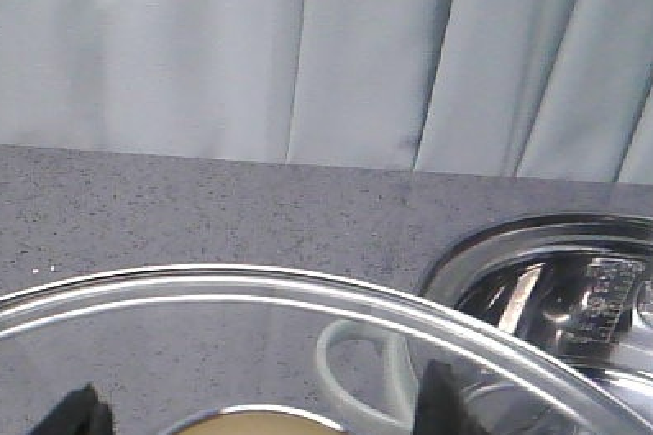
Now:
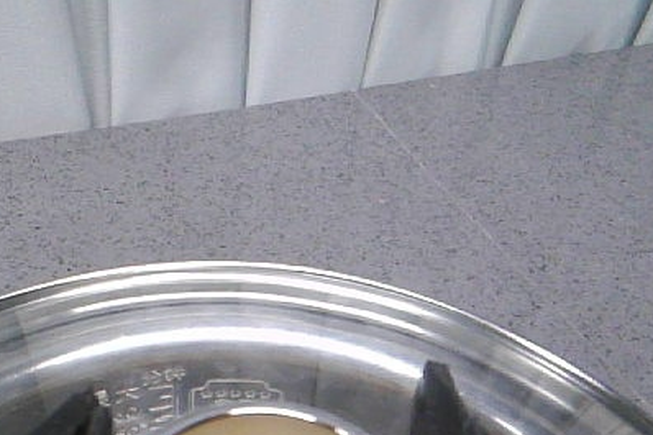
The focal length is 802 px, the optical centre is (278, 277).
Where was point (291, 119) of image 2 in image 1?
out of view
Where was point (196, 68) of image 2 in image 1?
[588, 147]
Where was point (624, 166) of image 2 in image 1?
out of view
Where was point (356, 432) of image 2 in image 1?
moved
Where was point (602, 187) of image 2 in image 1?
out of view
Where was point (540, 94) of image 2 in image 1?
out of view
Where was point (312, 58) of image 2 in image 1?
out of view
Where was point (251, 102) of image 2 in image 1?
[622, 180]
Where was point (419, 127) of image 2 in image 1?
out of view
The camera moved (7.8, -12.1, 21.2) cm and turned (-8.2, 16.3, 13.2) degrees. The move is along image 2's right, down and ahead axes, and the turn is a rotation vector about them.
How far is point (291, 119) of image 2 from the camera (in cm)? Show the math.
Match in image 1: out of view, so can't triangulate
Estimated depth ≈ 55.7 cm
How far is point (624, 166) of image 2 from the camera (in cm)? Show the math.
Match in image 1: out of view, so can't triangulate
Estimated depth ≈ 54.5 cm
